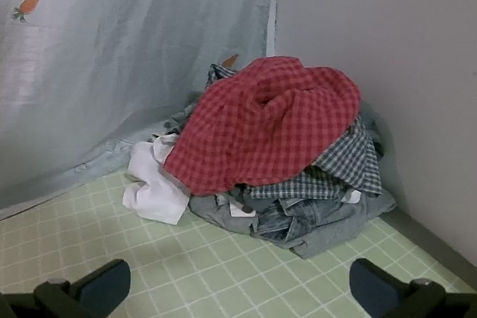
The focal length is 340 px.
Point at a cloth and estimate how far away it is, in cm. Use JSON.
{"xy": [259, 125], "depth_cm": 47.7}
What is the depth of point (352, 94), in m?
0.483
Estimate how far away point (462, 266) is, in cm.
42.8
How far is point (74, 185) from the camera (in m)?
0.608
